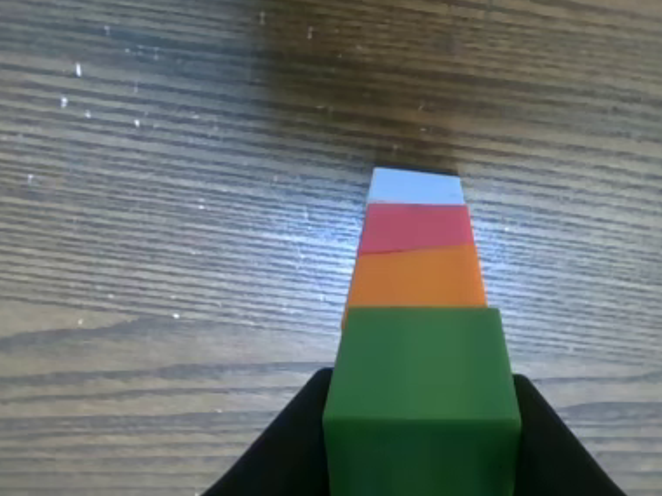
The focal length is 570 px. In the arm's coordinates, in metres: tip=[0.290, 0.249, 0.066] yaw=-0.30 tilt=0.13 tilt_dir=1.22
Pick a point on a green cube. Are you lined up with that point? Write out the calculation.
Green cube: pixel (424, 423)
Spot straight below the gripper: (417, 405)
Gap right in the image ≈ 0.001 m
Gap up in the image ≈ 0.015 m (as if seen from straight overhead; perspective puts the point's pixel below the landing spot)
Image right, in the arm's axes = (cos(yaw), sin(yaw)) = (cos(-0.30), sin(-0.30)) = (0.955, -0.296)
Image up, in the arm's axes = (-sin(yaw), cos(yaw)) = (0.296, 0.955)
Move = gap right * image right + gap up * image up = 0.001 * (0.955, -0.296) + 0.015 * (0.296, 0.955) = (0.005, 0.014) m
Goal = tip + move = (0.290, 0.249) + (0.005, 0.014) = (0.295, 0.263) m
Distance to move = sqrt(0.005^2 + 0.014^2) = 0.015 m
Lined up (within 0.02 m)? 0.015 < 0.02, so yes
